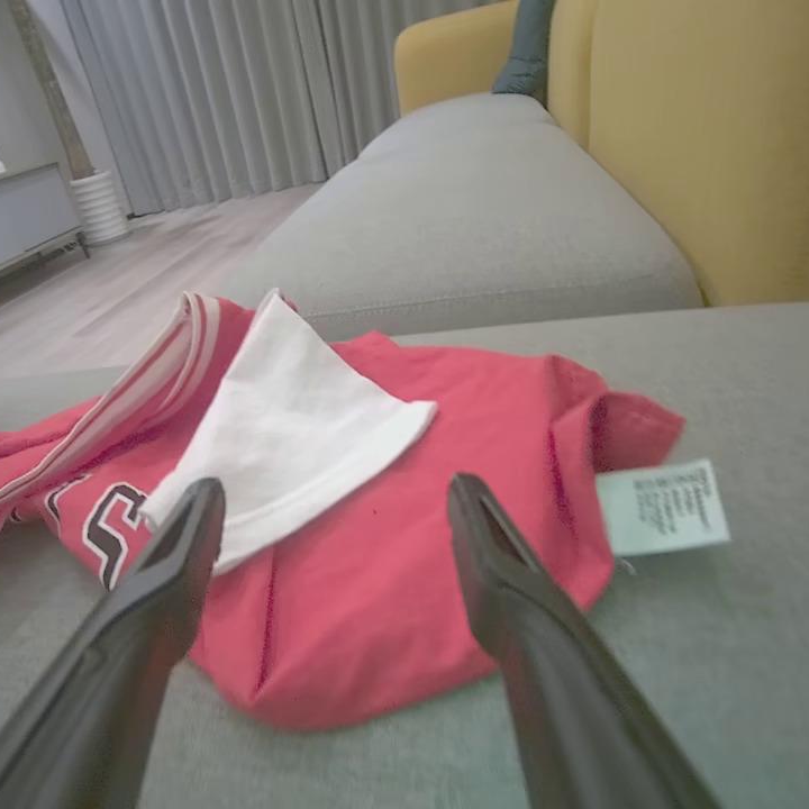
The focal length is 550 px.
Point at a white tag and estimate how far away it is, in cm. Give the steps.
Pixel: (664, 515)
Edges: (656, 468), (668, 551)
Span in the image = sqrt((668 - 656)^2 + (551 - 468)^2) = 84 px
Real span ≈ 2.6 cm
Depth = focal length * real span / span in the image = 550 * 2.6 / 84 = 17.0 cm
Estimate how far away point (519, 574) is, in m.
0.08
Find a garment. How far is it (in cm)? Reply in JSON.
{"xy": [334, 638], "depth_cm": 16.7}
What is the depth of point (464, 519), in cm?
9.5
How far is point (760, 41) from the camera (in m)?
0.41
